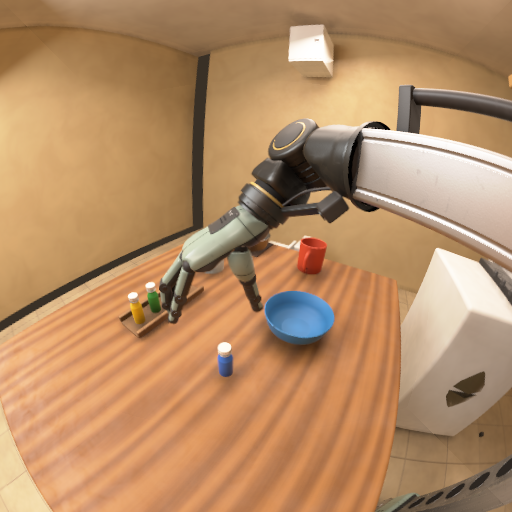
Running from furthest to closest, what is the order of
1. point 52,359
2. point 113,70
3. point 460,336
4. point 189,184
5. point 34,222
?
point 189,184 → point 113,70 → point 34,222 → point 460,336 → point 52,359

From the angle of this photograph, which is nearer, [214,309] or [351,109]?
[214,309]

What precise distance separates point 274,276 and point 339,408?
433 mm

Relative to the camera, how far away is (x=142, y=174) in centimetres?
222.4

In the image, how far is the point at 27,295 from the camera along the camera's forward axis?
4.216 feet

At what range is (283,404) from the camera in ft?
1.023

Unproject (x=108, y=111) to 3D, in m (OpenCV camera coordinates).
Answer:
(-1.462, -1.432, 1.549)

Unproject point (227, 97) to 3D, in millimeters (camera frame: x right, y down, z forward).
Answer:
(-336, -1871, 2169)

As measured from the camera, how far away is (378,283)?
0.668 meters

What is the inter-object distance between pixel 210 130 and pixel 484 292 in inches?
116.26

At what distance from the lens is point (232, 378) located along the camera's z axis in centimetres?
35.5

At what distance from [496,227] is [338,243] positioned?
7.535 ft

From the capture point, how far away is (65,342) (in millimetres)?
346

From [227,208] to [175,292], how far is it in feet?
8.567

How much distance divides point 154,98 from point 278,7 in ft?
5.434

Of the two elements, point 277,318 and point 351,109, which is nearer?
point 277,318

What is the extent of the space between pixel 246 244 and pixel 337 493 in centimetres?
36.7

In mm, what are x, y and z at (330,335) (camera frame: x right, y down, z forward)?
(167, 178, 462)

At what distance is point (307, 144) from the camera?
195mm

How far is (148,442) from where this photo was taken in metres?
0.222

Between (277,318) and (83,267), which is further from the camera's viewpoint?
(83,267)

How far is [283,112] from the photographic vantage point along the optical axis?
6.472 feet

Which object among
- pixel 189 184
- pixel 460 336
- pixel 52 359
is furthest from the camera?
pixel 189 184
